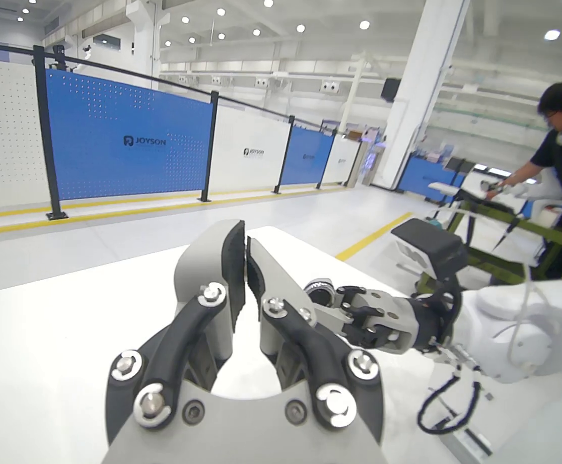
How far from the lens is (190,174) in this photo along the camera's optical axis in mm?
2537

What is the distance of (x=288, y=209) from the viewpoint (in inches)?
125.27

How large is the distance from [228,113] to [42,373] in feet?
9.279

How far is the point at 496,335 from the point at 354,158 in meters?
5.651

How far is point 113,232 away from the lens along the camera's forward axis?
166.9 centimetres

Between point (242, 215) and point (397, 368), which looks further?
point (242, 215)

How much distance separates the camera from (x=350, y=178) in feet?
18.286

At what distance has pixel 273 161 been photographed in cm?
360.7

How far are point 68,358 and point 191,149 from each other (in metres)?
2.473

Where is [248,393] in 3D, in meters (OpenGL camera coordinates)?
(-0.043, -0.221, -0.313)

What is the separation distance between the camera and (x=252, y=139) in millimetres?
3071

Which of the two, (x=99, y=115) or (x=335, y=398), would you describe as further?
(x=99, y=115)

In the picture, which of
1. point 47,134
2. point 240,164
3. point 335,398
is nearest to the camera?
point 335,398

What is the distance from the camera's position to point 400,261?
105.37 inches

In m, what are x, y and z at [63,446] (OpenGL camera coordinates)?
(-0.224, -0.223, -0.196)

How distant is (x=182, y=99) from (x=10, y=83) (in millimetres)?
1253

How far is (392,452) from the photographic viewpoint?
299 mm

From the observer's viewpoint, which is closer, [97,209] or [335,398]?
[335,398]

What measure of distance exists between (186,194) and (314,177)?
2.675 m

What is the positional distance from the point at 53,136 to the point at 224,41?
21.175ft

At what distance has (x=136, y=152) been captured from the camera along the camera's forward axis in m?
2.000

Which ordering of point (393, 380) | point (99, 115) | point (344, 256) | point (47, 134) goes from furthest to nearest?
point (344, 256), point (99, 115), point (47, 134), point (393, 380)

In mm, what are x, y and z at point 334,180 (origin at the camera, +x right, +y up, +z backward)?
(1105, 1074, -5244)
